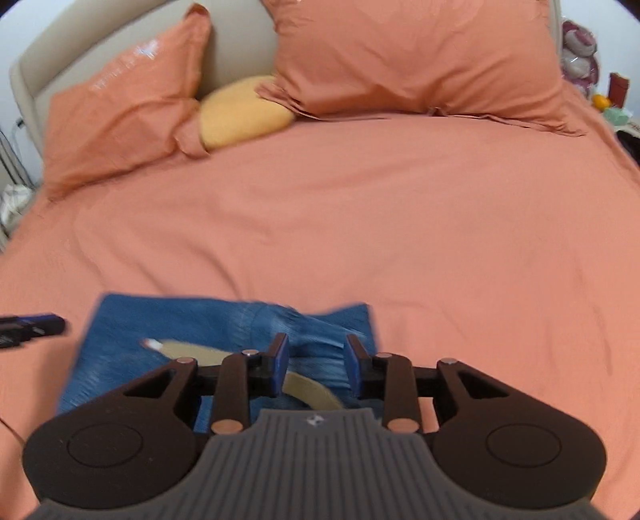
In this picture, how far from the camera is the jeans near (224,327)? (Unit: centimetres) No need to be exact.
It's roughly 19 centimeters from the lens.
Along the viewing direction, how far away is pixel (325,441)? (Unit: centimetres) No need to be exact.
Roughly 5 centimeters from the viewpoint.
Answer this for the image: pixel (569,260) closer to the camera than the drawstring near (303,386)? True or false?
false
